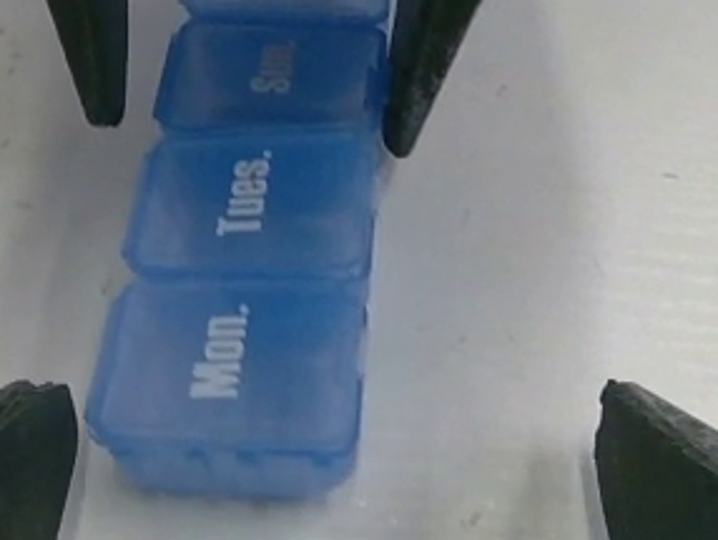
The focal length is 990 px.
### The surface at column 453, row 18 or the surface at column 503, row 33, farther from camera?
The surface at column 503, row 33.

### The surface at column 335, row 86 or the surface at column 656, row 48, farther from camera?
The surface at column 656, row 48.

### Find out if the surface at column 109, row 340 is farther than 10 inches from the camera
Nope.

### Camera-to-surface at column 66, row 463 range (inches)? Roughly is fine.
6 inches.

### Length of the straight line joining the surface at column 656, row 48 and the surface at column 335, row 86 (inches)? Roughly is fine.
3 inches.

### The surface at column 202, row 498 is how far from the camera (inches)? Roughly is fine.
6 inches.

